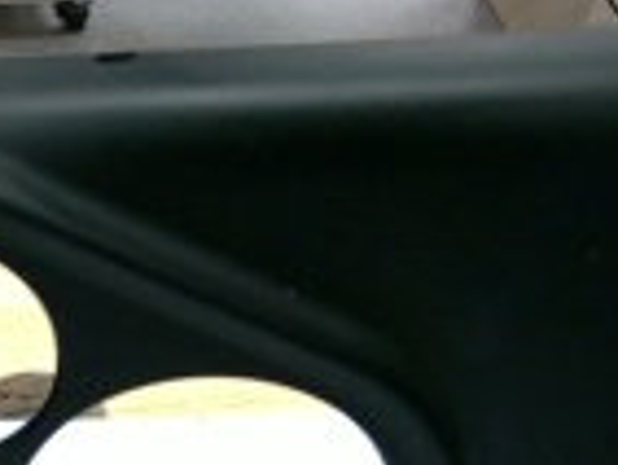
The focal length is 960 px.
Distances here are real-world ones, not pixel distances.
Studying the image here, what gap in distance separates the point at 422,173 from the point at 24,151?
0.026 metres

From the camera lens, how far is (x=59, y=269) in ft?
0.203

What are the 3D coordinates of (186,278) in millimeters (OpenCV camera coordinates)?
(-8, 3, 64)

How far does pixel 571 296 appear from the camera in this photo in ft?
0.234

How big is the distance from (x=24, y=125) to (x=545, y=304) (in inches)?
1.51

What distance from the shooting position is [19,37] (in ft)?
5.726

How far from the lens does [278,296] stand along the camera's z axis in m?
0.066

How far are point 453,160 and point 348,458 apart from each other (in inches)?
7.65

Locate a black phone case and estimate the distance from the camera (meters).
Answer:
(427, 318), 0.070 meters

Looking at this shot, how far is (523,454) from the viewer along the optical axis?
0.076 metres

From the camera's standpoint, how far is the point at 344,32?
1.808 metres

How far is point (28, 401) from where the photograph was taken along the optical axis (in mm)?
283

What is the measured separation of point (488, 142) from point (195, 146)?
0.019 metres

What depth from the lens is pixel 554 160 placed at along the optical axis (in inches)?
2.66

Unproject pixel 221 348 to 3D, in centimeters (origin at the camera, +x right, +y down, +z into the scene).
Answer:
(-0.6, 0.8, 6.6)
